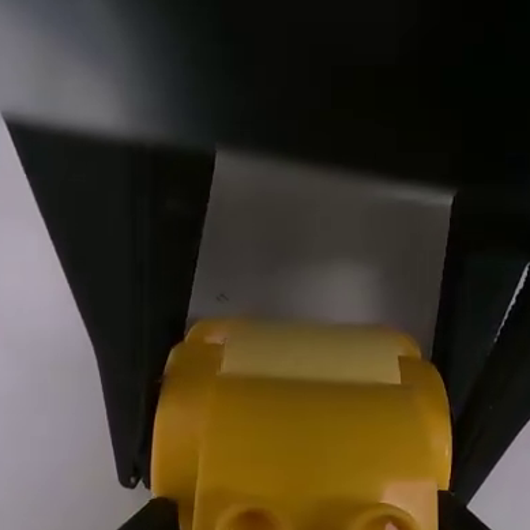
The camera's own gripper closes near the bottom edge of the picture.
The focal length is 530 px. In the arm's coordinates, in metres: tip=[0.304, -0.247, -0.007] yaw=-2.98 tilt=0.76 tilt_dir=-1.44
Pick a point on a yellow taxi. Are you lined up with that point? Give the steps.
Yellow taxi: at (315, 451)
Going straight down, the gripper lands at: (302, 525)
Error right in the image ≈ 0.001 m
Error up in the image ≈ 0.011 m
Image right, in the arm's axes = (cos(yaw), sin(yaw)) = (cos(-2.98), sin(-2.98)) = (-0.987, -0.161)
Image up, in the arm's axes = (-sin(yaw), cos(yaw)) = (0.161, -0.987)
Move = error right × image right + error up × image up = 0.001 × (-0.987, -0.161) + 0.011 × (0.161, -0.987) = (0.001, -0.011) m
Goal = tip + move = (0.304, -0.247) + (0.001, -0.011) = (0.305, -0.258) m
Length of the move = √(0.001² + (-0.011)²) = 0.011 m
Lined up (within 0.02 m)? 0.011 < 0.02, so yes
